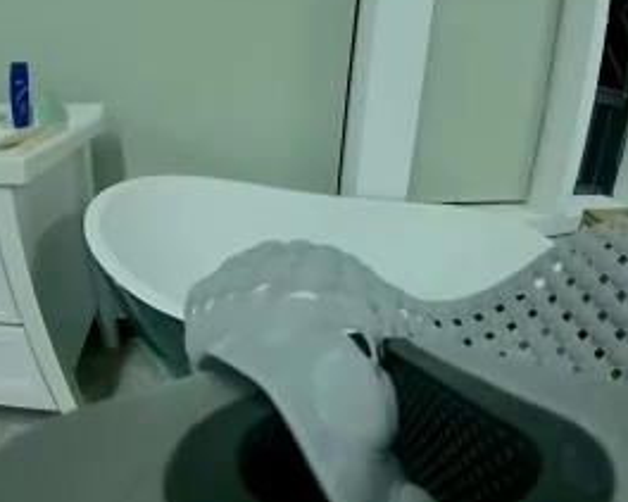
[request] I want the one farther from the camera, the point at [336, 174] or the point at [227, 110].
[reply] The point at [336, 174] is the farther one.
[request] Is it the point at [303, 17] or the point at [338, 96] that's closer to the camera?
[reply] The point at [303, 17] is closest.
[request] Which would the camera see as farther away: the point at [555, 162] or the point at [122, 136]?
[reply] The point at [555, 162], it's more distant.
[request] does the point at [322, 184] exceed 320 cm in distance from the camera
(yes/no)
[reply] no
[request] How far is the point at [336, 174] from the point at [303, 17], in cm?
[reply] Just about 58.7 cm.
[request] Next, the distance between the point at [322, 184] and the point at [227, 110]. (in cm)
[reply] 44.2 cm or so.
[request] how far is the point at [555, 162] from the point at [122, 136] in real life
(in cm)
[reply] Straight line: 177.0 cm.
